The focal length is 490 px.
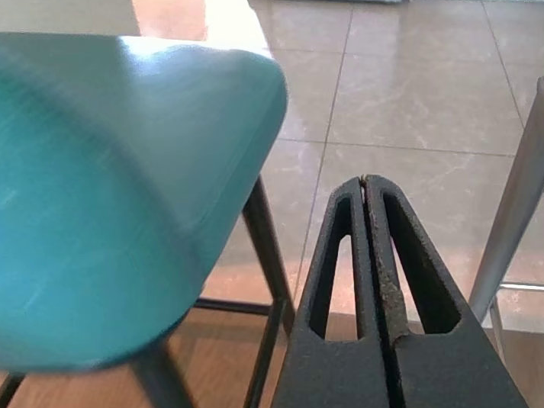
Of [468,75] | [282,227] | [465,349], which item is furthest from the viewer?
[468,75]

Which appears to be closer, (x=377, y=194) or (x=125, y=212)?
(x=377, y=194)

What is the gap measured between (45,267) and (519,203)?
604 mm

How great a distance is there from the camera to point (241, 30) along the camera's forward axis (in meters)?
2.092

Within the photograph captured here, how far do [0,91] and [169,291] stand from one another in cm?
18.5

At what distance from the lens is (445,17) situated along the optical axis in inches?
81.96

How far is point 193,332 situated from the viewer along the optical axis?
101.1 centimetres

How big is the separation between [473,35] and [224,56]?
1.734 meters

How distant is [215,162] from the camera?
0.409 meters

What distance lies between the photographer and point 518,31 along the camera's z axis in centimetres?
192.7

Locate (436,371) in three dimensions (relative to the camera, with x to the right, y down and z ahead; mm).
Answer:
(24, 24, 68)

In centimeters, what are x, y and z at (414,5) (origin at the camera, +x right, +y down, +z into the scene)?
(66.1, -91.7, 219.4)

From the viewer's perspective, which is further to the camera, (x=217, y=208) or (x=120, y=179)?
(x=217, y=208)

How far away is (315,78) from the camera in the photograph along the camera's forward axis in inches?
69.23

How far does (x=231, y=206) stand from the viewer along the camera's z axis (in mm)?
415

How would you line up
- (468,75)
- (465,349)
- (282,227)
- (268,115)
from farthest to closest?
(468,75) > (282,227) > (268,115) > (465,349)

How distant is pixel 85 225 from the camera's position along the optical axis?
246mm

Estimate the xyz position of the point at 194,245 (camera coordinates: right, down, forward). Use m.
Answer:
(-0.054, 0.029, 0.358)

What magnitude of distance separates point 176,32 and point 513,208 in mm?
1787

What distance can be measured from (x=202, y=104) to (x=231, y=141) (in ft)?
0.194

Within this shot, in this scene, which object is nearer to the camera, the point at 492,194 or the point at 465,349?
the point at 465,349

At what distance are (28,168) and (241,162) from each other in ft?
0.780

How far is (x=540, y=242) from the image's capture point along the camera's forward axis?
43.77 inches
